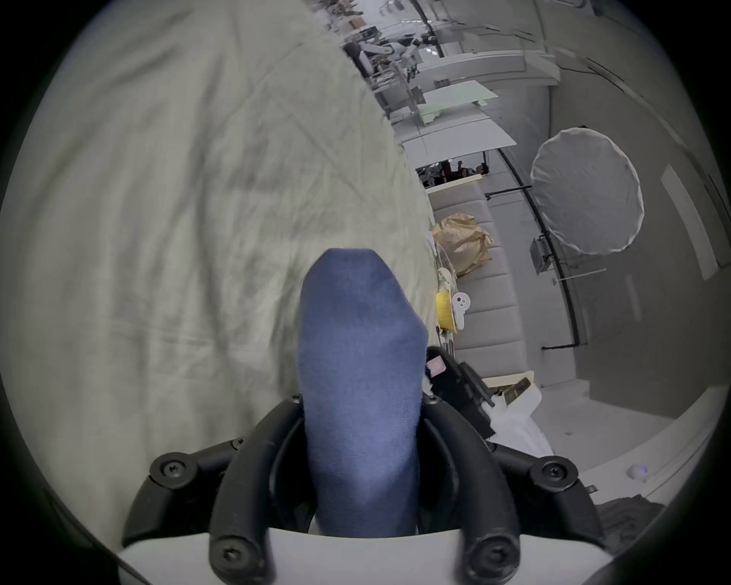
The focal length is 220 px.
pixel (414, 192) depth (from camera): 79.4 cm
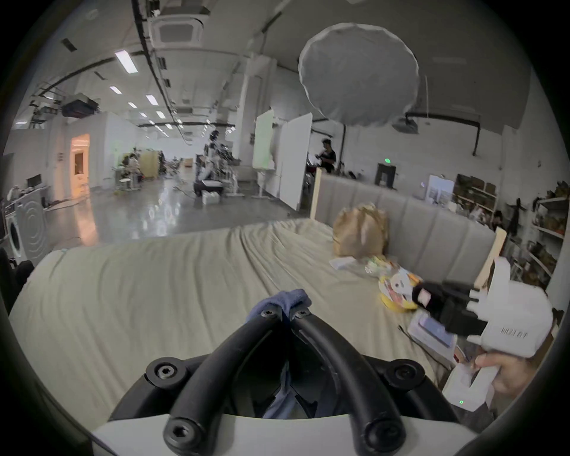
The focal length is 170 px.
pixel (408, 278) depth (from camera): 45.3 cm
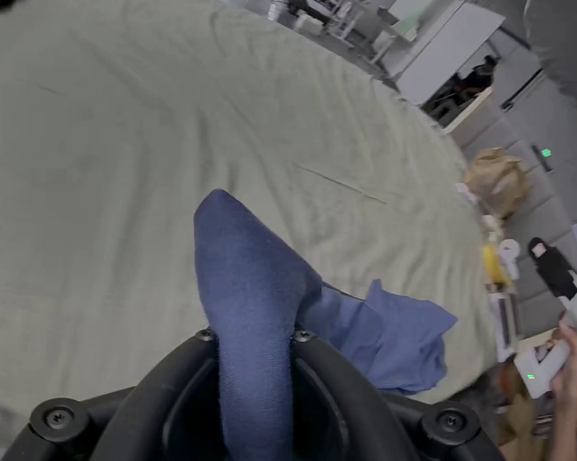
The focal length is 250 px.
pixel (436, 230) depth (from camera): 54.8 cm
